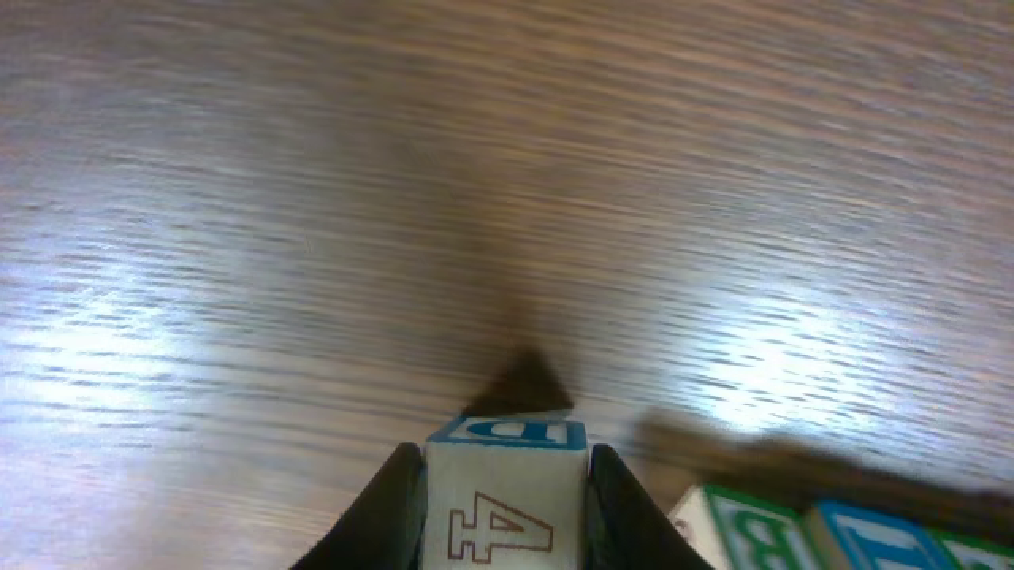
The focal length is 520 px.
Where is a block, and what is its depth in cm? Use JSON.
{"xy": [504, 461], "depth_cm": 8.1}
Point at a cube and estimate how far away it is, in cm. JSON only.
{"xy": [867, 540], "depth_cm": 11.8}
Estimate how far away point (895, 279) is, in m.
0.099
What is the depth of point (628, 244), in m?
0.099
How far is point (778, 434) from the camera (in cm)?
11.8
